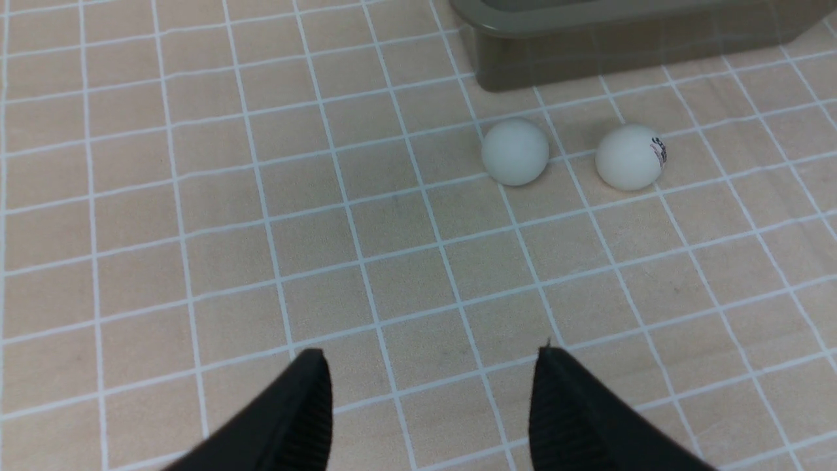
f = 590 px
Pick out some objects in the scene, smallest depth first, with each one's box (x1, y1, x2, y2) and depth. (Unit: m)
1. gray plastic container: [450, 0, 837, 91]; 0.335 m
2. white golf ball: [481, 118, 550, 186]; 0.337 m
3. white golf ball: [595, 124, 668, 192]; 0.338 m

